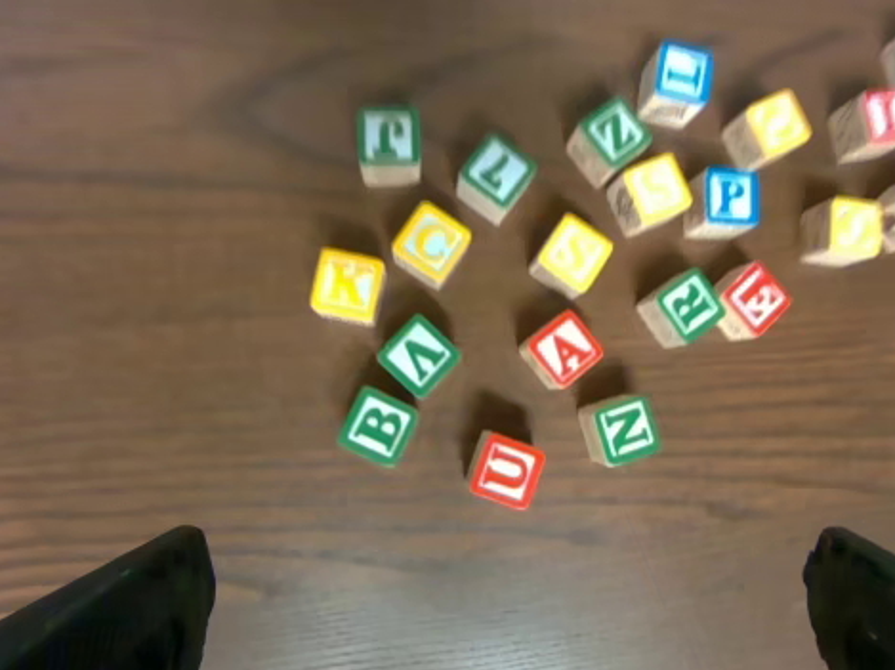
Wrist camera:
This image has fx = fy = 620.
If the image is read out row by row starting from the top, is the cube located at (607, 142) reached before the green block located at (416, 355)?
yes
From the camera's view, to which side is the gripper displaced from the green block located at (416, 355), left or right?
right
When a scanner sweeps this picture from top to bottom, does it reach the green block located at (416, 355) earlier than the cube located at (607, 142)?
no
